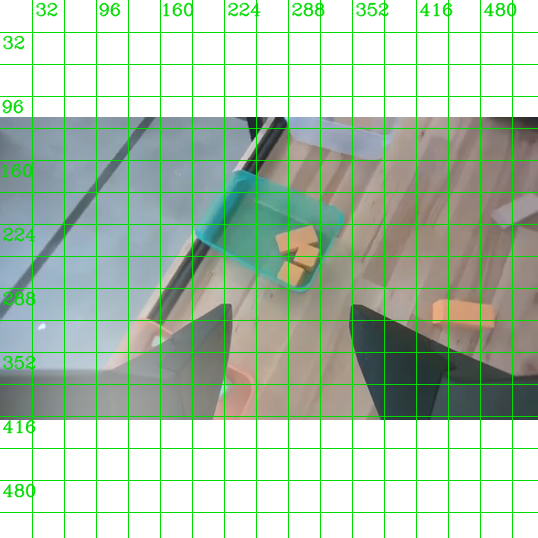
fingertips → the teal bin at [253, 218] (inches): 14
